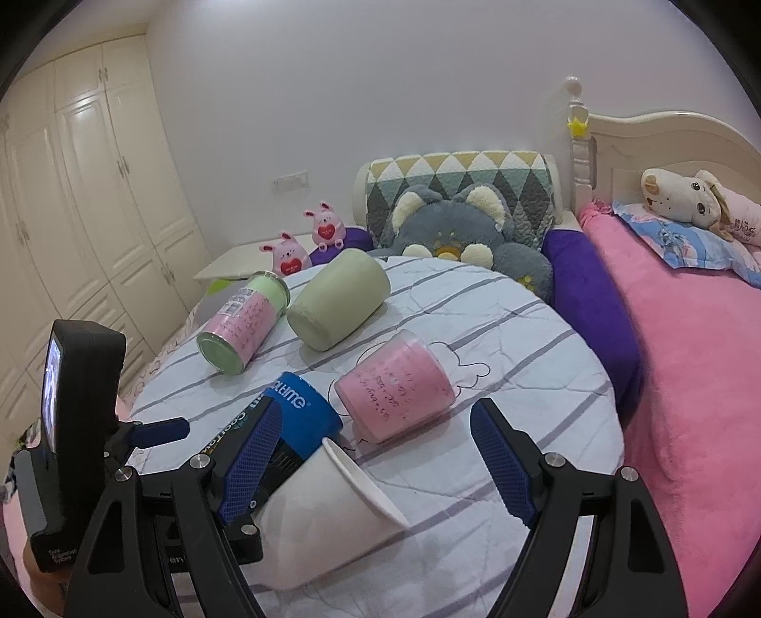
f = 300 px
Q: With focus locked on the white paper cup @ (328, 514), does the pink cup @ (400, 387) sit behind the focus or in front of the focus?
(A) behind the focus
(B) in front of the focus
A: A
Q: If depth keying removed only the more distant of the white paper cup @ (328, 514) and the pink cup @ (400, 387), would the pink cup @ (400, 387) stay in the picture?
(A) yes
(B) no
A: B
